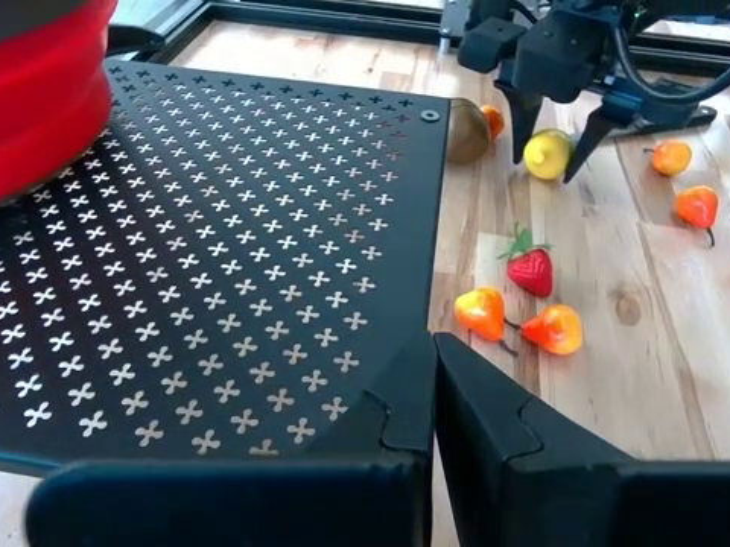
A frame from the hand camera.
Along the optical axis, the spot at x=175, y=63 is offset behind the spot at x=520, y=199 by 16.4 cm.
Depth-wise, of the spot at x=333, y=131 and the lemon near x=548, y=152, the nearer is the spot at x=333, y=131.
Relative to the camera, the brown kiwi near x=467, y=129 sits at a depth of 43.9 cm.
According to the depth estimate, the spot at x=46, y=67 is 16.7 cm from the camera.
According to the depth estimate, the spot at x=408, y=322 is 16.3 cm from the camera.
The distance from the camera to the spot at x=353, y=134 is 24.0 cm.
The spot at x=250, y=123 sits 24.4 cm from the camera.
